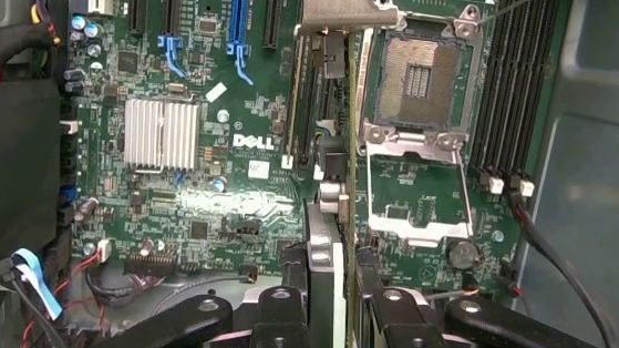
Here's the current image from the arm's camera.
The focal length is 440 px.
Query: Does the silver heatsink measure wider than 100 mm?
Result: nope
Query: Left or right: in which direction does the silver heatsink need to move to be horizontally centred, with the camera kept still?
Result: right
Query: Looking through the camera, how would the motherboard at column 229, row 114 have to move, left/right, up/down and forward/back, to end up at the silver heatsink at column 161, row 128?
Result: left 42 mm, down 9 mm, back 6 mm
